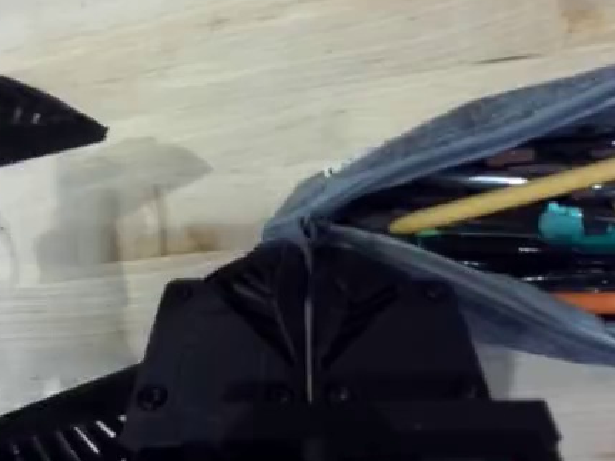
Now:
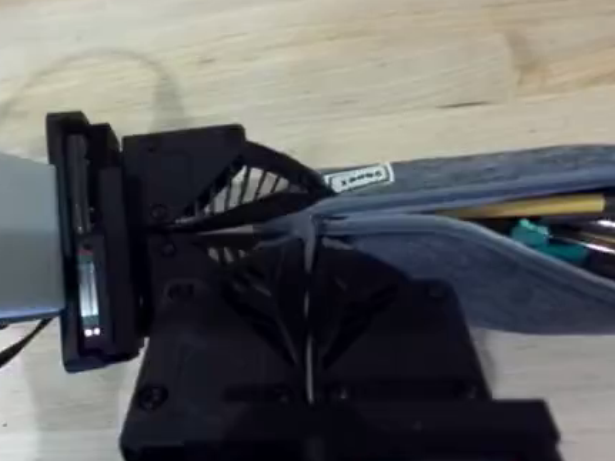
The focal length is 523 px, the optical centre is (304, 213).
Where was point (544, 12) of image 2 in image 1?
out of view
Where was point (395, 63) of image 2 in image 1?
[427, 16]
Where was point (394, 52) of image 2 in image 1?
[425, 3]
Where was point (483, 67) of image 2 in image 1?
[525, 16]
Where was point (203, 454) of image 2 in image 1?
on the gripper
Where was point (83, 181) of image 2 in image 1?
moved
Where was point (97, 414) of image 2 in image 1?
hidden
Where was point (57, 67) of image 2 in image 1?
[61, 36]
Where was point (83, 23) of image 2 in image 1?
out of view
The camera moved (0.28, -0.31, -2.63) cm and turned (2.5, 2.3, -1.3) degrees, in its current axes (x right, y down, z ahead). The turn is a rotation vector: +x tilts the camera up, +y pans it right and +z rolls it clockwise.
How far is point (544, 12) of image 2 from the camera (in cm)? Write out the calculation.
Match in image 1: out of view, so can't triangulate
Estimated depth: about 33.1 cm
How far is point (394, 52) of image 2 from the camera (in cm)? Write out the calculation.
Match in image 1: (425, 3)
Lens distortion: small
Corrected for the turn = (425, 3) rotated by (-2.5, -2.3, 1.3) degrees = (406, 33)
Shift in y = 33 - 52 = -19 px
Pixels from centre = 33 - 213 = -180 px
Depth = (focal length * move down - pixels from centre * move ahead) / shift = (523 * (-0.31) - (-180) * (-2.63)) / (-19) = (-162.13 - 473.4) / (-19) = -635.53 / (-19) = 33.4 cm
